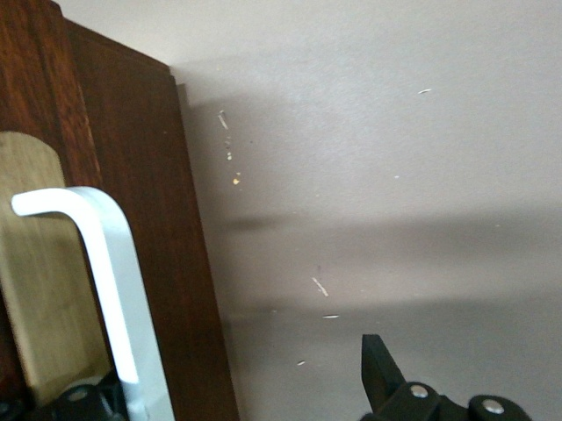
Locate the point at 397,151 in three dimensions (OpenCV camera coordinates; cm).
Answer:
(7.4, -4.1, 22.2)

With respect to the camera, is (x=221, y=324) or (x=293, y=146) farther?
(x=221, y=324)

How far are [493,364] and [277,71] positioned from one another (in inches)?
9.73

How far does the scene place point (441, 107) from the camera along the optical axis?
21.1 cm

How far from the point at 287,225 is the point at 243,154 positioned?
0.062m

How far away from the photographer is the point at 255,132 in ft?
0.810

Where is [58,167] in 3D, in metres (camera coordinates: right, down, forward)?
(-0.089, -0.018, 0.133)

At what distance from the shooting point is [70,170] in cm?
14.3

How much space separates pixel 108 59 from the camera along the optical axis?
0.185 meters

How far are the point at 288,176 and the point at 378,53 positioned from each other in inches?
3.89

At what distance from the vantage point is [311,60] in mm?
227

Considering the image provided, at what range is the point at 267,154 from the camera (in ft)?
0.810

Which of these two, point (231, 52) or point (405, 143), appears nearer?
point (405, 143)

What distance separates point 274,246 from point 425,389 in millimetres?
165

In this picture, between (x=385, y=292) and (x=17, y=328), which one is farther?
(x=385, y=292)

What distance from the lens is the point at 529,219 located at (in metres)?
0.207

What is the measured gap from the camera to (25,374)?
115mm
